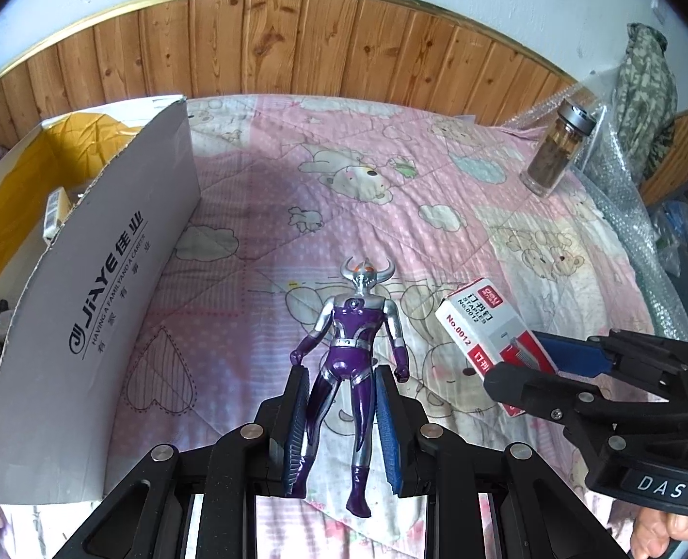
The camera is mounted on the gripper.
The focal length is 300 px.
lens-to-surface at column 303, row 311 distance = 23.4 centimetres
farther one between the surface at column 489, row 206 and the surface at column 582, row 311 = The surface at column 489, row 206
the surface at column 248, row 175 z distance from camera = 31.4 centimetres
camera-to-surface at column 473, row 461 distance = 6.6 centimetres
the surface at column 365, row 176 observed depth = 34.4 centimetres
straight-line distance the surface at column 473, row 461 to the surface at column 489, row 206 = 37.7 centimetres
